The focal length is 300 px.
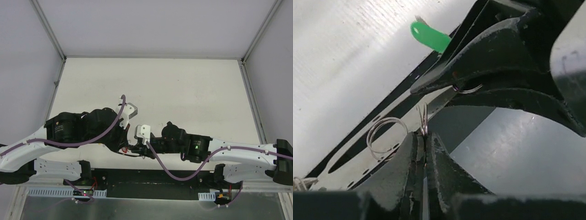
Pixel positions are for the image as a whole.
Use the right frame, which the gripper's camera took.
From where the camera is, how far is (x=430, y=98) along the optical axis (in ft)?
0.610

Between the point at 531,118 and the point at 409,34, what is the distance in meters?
0.227

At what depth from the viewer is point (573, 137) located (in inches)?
19.58

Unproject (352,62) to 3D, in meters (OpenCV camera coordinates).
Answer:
(-0.112, -0.061, 0.381)

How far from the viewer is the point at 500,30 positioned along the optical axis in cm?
11.6

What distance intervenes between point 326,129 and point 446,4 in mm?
230

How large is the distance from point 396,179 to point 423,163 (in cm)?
1.8

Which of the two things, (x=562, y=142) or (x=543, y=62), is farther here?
(x=562, y=142)

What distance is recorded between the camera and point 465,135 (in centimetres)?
44.4

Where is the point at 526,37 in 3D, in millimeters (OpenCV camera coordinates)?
(31, -26, 109)

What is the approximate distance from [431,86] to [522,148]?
33.8 cm

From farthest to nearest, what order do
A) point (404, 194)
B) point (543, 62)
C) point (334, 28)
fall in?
1. point (334, 28)
2. point (543, 62)
3. point (404, 194)

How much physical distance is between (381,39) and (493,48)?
0.933 feet

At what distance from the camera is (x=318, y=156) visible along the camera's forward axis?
1.304ft

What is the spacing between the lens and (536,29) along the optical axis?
10.9 centimetres

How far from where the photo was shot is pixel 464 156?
452 mm

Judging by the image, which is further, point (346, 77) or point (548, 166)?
point (548, 166)

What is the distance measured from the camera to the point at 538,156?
1.599 feet

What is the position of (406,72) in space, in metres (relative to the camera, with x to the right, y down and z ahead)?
(-0.046, -0.051, 0.402)

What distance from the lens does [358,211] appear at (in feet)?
0.108

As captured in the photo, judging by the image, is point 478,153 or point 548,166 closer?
point 478,153

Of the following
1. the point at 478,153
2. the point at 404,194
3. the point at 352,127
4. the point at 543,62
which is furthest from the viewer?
the point at 478,153

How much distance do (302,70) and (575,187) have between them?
469mm
